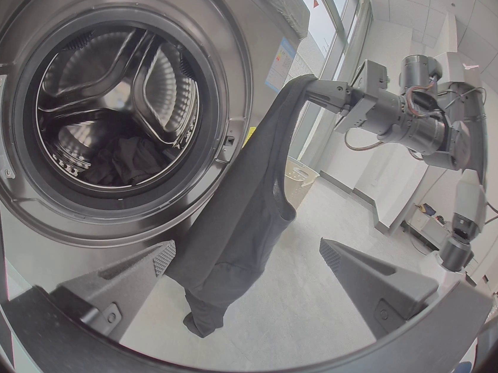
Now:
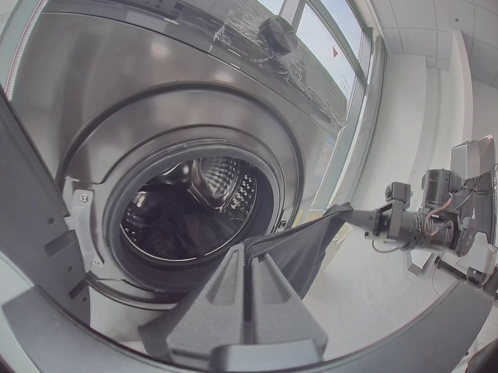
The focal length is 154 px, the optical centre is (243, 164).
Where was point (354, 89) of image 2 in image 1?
[333, 46]
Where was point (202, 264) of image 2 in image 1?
[136, 192]
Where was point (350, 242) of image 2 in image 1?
[318, 196]
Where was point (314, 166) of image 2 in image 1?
[266, 71]
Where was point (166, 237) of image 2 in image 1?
[102, 166]
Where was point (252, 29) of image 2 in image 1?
out of view
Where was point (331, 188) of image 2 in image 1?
[301, 143]
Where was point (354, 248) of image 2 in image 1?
[321, 199]
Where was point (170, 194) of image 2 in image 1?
[113, 124]
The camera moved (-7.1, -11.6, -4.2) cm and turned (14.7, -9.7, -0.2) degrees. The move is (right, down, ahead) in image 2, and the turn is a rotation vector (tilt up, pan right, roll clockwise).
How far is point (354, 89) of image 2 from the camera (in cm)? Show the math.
In image 1: (333, 46)
Lens distortion: too large to triangulate
Depth by eye ~ 162.6 cm
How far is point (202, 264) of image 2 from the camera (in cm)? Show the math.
In image 1: (136, 192)
Lens distortion: too large to triangulate
Depth by eye ~ 33.1 cm
